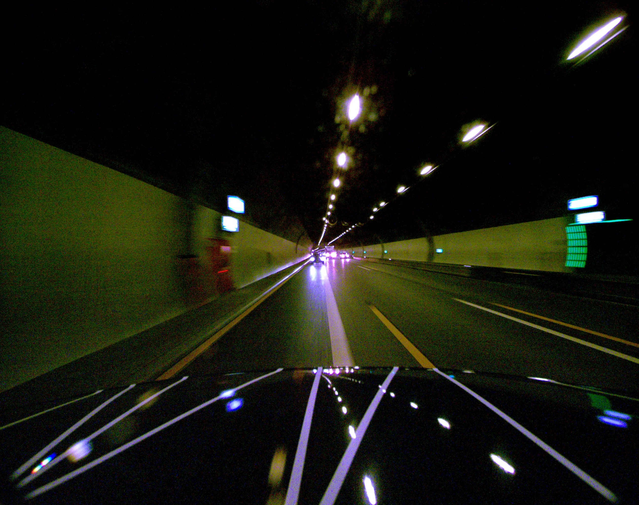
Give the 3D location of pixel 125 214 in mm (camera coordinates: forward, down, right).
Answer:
(4327, -776, -3770)

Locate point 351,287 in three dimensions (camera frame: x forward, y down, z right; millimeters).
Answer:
(11294, 1649, 1562)

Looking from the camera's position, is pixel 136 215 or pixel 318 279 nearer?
pixel 136 215

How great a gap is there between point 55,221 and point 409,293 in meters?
10.1

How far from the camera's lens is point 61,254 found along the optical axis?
3.29 m

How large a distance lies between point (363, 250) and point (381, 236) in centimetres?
2247

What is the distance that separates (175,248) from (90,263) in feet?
7.00

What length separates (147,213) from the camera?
15.9 feet

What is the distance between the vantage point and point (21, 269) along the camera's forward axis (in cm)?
285

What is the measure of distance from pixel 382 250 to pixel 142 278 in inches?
1765

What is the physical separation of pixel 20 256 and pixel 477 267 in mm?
22739

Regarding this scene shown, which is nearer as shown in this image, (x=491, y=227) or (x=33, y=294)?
(x=33, y=294)

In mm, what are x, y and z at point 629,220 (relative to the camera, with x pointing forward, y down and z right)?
(9833, -1525, 13519)

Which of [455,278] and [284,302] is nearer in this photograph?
[284,302]

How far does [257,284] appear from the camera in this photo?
11850 millimetres

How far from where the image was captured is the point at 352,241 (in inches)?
2943

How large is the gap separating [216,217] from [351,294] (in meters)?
5.96

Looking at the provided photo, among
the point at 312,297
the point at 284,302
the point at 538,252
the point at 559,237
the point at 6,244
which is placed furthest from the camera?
the point at 538,252

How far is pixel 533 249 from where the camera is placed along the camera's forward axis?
13710 mm

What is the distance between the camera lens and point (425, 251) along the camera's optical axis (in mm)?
27673

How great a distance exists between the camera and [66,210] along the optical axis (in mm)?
3354

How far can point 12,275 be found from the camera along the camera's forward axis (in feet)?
9.08

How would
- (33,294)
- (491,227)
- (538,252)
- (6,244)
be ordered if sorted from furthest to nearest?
(491,227)
(538,252)
(33,294)
(6,244)
